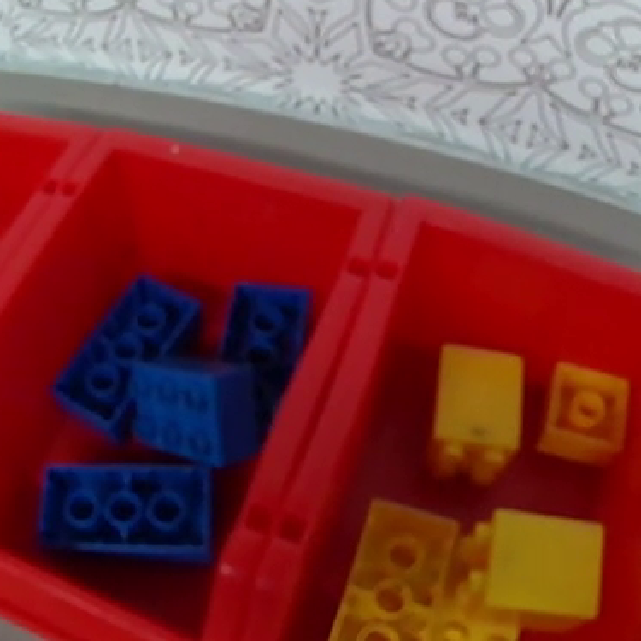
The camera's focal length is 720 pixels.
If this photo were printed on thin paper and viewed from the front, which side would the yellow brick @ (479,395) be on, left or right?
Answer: Right
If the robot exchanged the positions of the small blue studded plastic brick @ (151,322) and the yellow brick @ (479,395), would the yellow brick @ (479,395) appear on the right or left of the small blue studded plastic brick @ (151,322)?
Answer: Left
